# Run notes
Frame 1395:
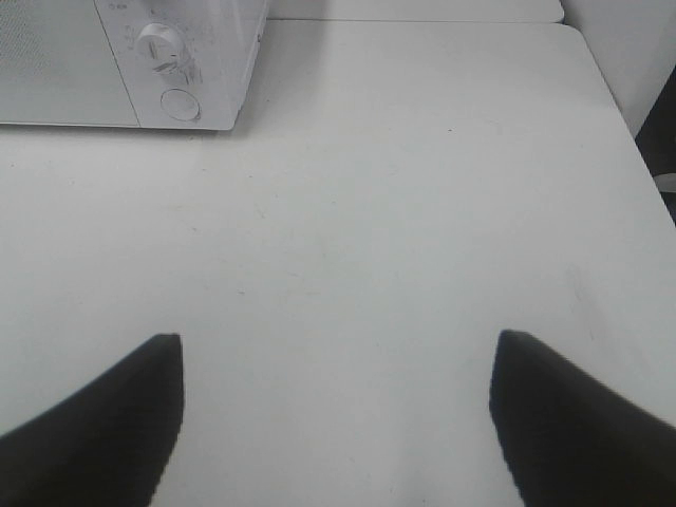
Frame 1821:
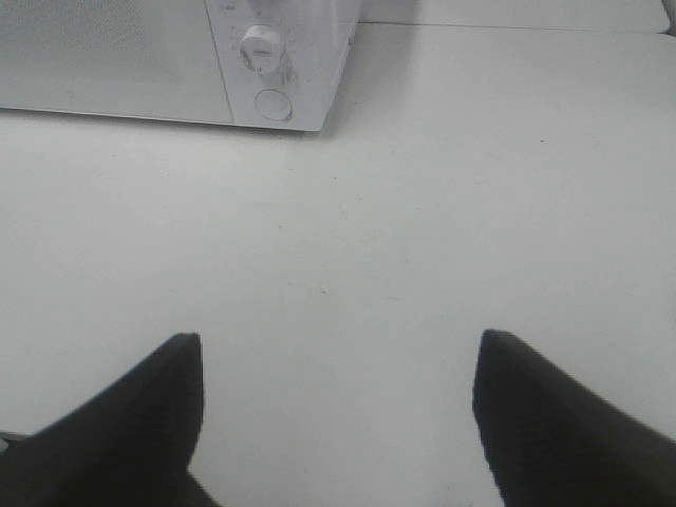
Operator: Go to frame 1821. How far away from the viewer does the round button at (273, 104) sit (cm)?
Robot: 51.4 centimetres
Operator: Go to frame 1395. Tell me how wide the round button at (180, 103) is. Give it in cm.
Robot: 3.6 centimetres
